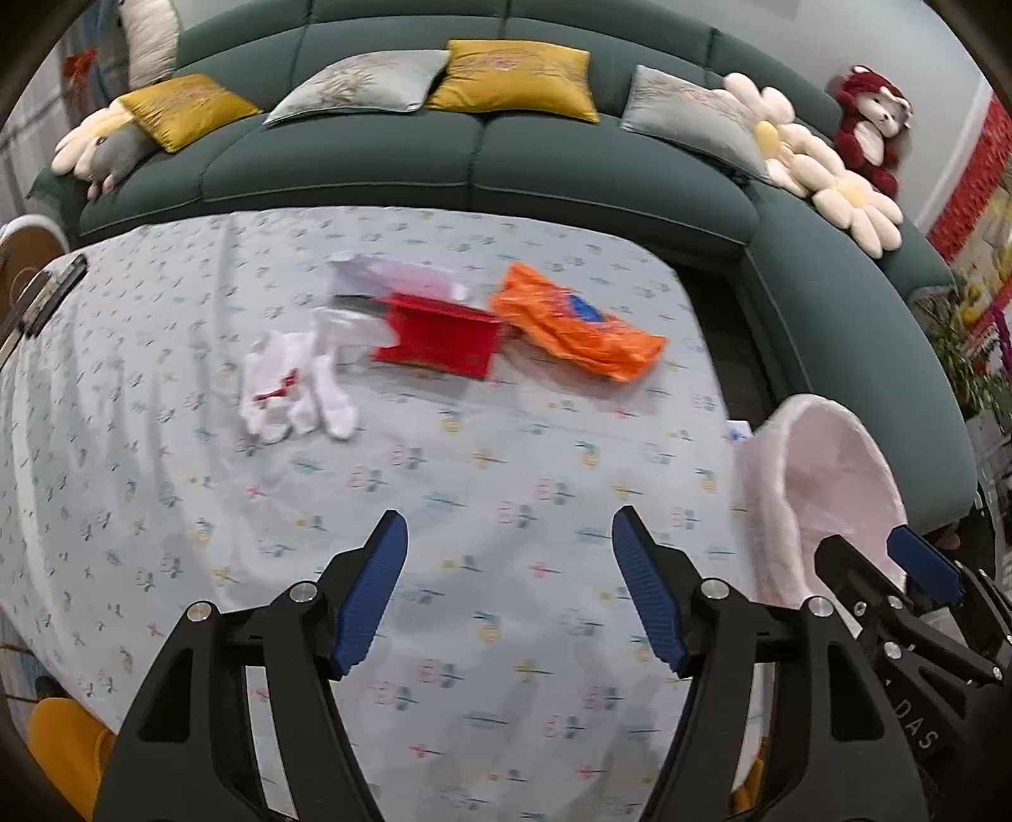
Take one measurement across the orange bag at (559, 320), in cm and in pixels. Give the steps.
Real span ≈ 13.2 cm
Edges: (500, 290), (649, 367)
Span in pixels = √((649 - 500)² + (367 - 290)²) = 168 px
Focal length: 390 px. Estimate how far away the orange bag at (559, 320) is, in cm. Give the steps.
Distance = focal length × real span / span in pixels = 390 × 13.2 / 168 = 30.6 cm
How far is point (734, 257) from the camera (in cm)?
81.2
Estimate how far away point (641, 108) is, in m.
0.782
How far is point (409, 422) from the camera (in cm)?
26.4
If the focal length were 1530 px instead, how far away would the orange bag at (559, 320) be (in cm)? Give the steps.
Distance = focal length × real span / span in pixels = 1530 × 13.2 / 168 = 120.2 cm
